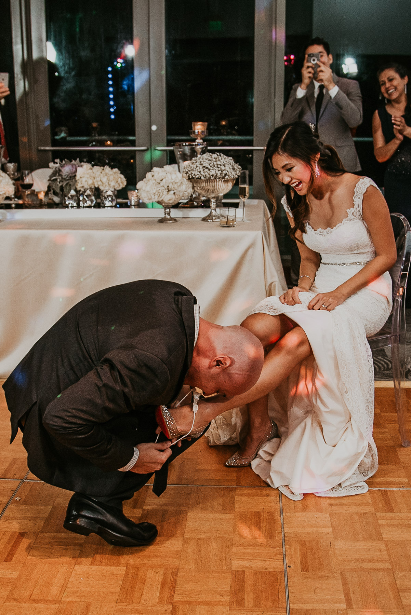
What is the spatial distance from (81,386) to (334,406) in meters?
0.86

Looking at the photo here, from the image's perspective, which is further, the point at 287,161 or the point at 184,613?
the point at 287,161

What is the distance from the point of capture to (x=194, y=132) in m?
3.14

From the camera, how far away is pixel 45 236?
7.90 ft

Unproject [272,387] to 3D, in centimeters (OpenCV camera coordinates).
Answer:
(20, 24, 170)

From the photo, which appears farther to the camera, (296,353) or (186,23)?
(186,23)

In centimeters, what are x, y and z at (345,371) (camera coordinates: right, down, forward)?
(42, 19, 170)

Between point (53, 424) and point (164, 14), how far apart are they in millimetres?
4263

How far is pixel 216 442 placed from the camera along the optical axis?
200 cm

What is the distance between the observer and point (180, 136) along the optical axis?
4.81 m

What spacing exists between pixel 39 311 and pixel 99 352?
4.27 feet

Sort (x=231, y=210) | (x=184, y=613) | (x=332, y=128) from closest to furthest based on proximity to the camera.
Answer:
1. (x=184, y=613)
2. (x=231, y=210)
3. (x=332, y=128)

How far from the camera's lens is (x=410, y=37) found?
4.49m

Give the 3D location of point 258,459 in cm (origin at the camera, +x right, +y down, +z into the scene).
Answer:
(17, 50, 187)

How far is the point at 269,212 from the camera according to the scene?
13.5 ft

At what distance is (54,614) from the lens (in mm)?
1295

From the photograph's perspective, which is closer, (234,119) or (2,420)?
(2,420)

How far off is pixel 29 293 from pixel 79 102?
9.57 ft

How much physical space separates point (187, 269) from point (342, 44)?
3.07 metres

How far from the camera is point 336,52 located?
4539 mm

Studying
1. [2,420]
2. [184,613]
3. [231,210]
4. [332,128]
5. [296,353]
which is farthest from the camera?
[332,128]

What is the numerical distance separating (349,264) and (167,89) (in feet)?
10.7

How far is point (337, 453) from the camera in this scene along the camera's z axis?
1.72m
